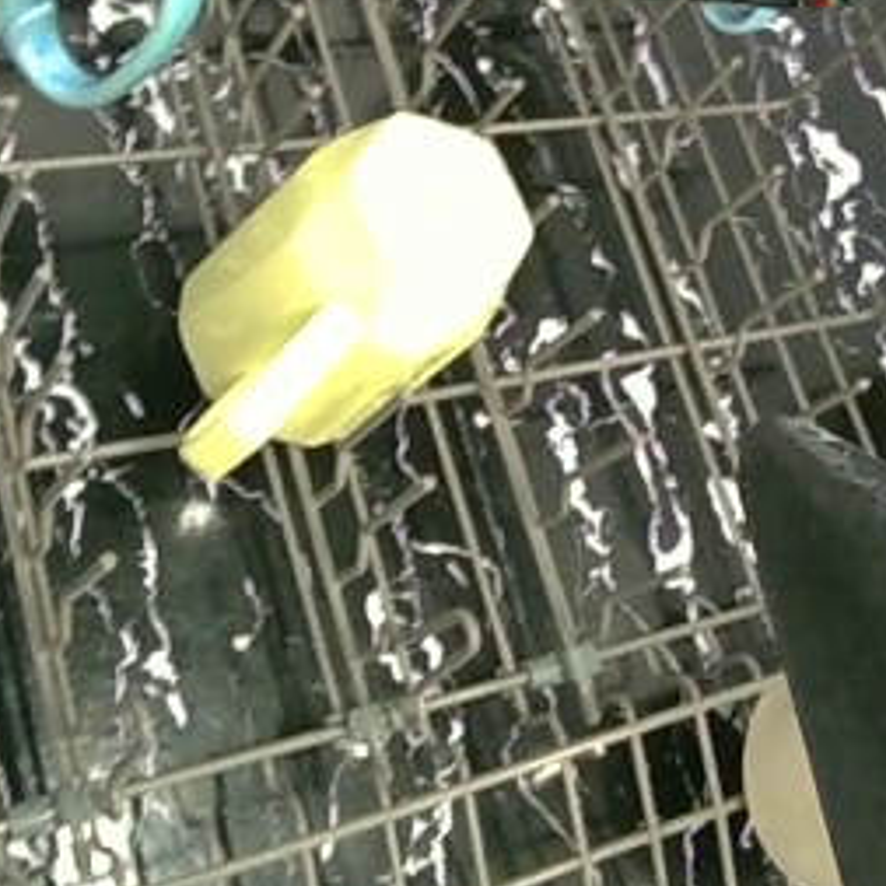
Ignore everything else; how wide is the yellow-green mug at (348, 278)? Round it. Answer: Roughly 7 centimeters.
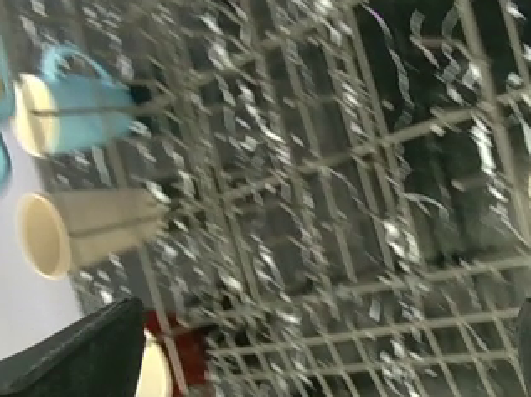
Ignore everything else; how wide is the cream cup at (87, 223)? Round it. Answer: Roughly 8 centimeters.
